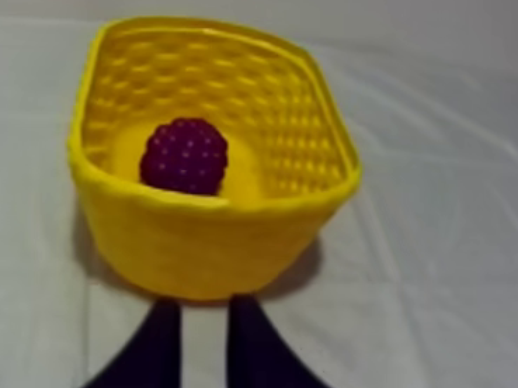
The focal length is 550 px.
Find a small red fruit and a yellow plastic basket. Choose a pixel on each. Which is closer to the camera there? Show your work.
Small red fruit: at (183, 165), depth: about 37.8 cm
Yellow plastic basket: at (198, 248), depth: about 29.6 cm
Comparison: 29.6 < 37.8
Answer: yellow plastic basket
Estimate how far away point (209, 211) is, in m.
0.270
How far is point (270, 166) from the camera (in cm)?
43.6
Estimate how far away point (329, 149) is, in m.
0.363
